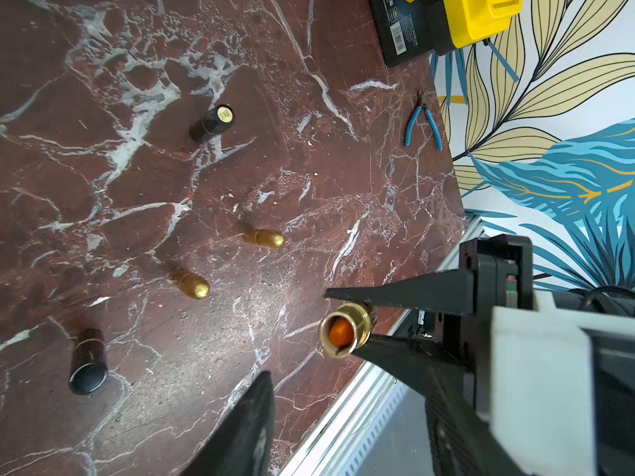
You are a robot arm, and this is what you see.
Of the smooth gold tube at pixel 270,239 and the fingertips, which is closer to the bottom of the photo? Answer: the fingertips
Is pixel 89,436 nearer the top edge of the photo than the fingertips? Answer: no
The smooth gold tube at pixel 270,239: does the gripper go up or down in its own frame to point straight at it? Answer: down
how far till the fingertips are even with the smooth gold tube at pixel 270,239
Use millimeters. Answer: 192
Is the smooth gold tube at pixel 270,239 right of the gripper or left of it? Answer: left
